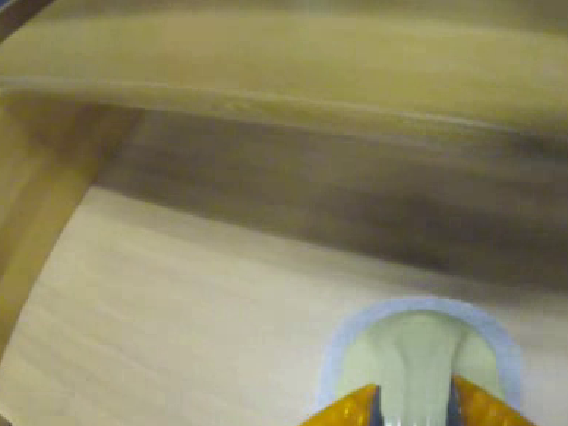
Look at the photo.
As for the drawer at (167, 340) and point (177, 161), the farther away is point (177, 161).
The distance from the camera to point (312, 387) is 8.3 inches.
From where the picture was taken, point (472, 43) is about 5.4 inches away.
